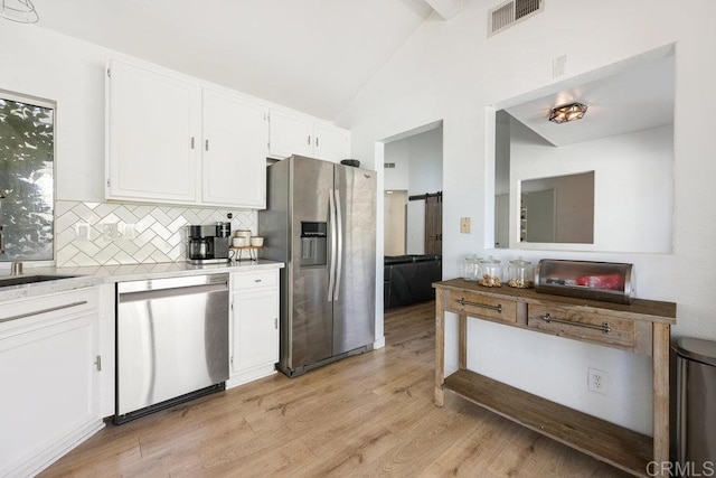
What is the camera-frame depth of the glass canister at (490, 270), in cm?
208.0
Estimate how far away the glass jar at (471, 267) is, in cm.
215.0
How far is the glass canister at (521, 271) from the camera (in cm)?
195.7
